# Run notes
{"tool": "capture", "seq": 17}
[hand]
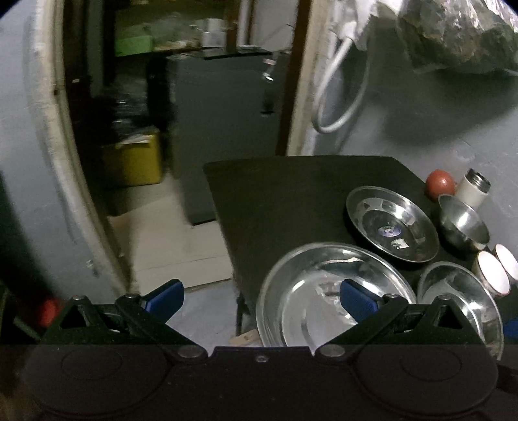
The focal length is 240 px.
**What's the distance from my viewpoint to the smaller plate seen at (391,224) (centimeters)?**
about 33.9 cm

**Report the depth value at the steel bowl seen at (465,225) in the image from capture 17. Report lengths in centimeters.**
about 32.5 cm

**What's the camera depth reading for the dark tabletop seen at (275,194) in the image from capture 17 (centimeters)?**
about 35.6 cm

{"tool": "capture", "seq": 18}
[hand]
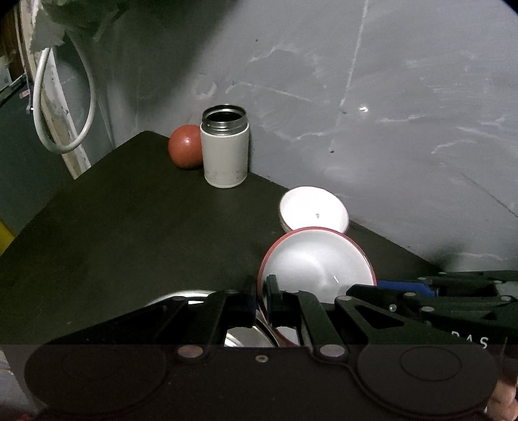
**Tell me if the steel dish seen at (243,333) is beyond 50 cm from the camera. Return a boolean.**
false

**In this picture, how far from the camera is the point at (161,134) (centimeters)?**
about 45.3 cm

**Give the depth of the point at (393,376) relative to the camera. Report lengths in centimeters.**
about 4.0 cm

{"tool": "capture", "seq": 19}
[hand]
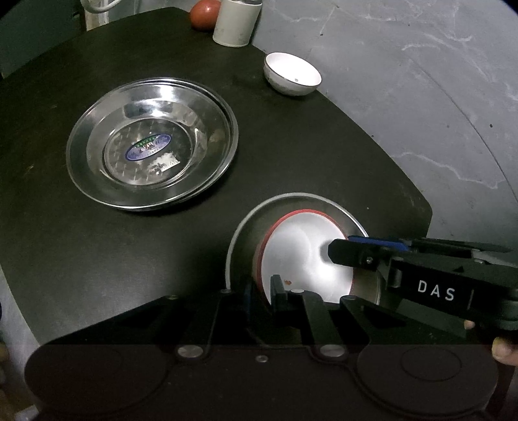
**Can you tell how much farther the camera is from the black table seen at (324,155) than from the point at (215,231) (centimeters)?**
about 7.8 cm

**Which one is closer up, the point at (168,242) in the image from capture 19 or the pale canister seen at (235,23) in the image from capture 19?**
the point at (168,242) in the image from capture 19

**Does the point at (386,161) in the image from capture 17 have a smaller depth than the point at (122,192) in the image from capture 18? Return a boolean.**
false

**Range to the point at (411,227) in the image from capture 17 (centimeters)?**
about 33.2 cm

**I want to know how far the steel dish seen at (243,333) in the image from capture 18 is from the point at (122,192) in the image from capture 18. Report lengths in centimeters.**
about 28.6 cm

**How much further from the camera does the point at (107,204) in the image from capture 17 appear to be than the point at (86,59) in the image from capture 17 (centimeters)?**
about 58.9 cm

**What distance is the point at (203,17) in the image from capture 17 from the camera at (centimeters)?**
about 126.5 cm

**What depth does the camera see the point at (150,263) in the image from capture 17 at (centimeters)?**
about 113.1 cm

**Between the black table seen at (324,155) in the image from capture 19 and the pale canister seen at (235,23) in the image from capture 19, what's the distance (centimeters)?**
about 27.1 cm

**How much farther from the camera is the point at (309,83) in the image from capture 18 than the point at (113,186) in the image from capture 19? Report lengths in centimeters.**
6.2 cm

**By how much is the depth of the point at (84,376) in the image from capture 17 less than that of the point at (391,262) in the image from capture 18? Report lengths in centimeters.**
25.7 cm

